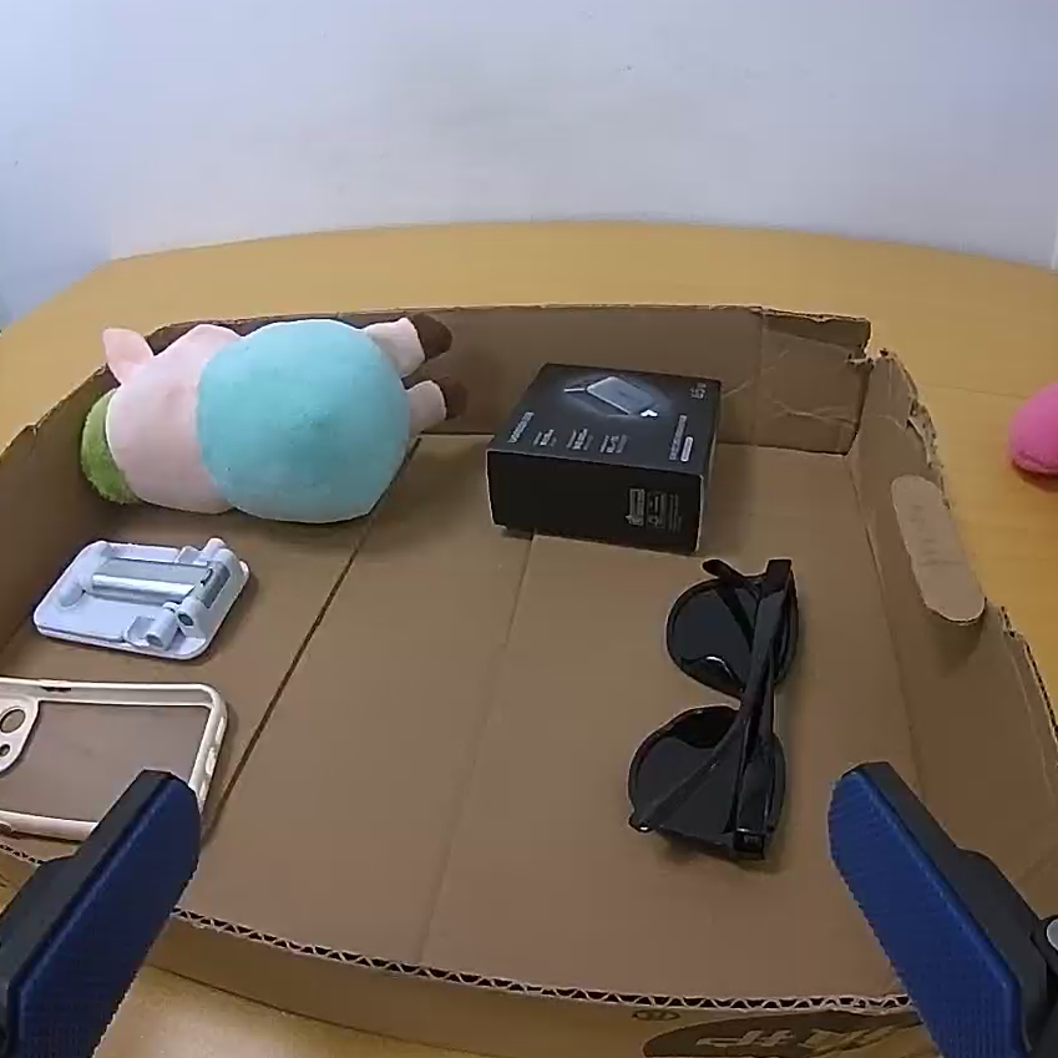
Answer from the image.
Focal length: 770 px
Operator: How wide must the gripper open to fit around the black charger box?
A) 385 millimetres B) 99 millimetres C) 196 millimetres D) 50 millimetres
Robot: B
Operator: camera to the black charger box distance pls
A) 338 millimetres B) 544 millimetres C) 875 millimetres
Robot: A
